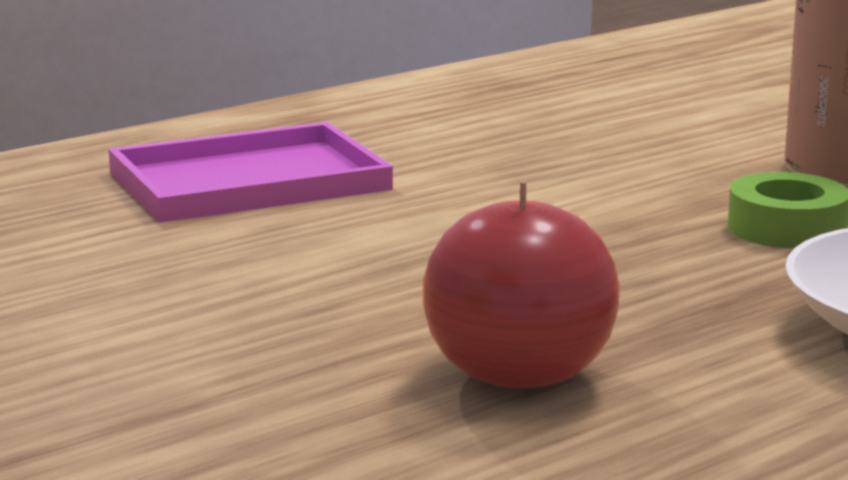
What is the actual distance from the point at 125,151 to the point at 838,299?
0.374 m

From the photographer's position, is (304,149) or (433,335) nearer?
(433,335)

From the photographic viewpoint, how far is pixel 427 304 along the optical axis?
26.90 inches

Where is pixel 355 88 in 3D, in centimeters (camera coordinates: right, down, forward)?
(-4.1, -9.0, 109.8)

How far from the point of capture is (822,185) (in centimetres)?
86.6

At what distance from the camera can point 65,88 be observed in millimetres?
1257

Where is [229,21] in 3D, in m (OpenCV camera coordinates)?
(-0.139, -0.156, 1.326)

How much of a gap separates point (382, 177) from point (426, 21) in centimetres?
54.6

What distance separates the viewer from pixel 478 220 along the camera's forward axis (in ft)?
2.224

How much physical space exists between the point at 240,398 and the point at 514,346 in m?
0.105

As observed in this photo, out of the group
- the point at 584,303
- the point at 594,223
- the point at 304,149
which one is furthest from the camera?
the point at 304,149

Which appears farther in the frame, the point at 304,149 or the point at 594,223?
the point at 304,149

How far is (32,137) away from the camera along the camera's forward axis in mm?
1251

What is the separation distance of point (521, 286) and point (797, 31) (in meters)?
0.325

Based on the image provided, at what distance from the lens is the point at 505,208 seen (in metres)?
0.682

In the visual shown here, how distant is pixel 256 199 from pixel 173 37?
44.1cm

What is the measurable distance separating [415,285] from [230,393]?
0.430ft

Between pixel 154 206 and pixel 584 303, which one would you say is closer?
pixel 584 303

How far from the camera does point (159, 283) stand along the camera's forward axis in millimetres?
796

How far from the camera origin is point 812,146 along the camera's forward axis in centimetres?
91.9

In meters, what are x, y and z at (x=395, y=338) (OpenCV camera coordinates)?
(-0.011, 0.039, 0.740)

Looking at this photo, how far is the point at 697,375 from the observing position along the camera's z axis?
0.707 m

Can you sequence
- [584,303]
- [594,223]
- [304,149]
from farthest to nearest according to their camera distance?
[304,149]
[594,223]
[584,303]
